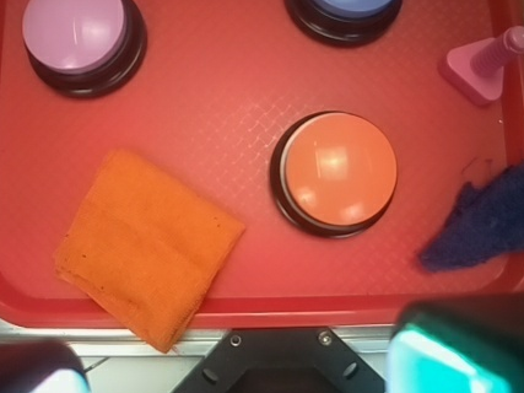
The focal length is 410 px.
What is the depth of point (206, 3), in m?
0.294
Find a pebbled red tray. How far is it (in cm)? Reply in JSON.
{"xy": [228, 66], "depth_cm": 29.1}
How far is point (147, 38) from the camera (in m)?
0.292
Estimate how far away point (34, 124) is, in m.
0.286
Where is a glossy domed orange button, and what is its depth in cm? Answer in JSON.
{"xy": [339, 172], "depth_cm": 25.5}
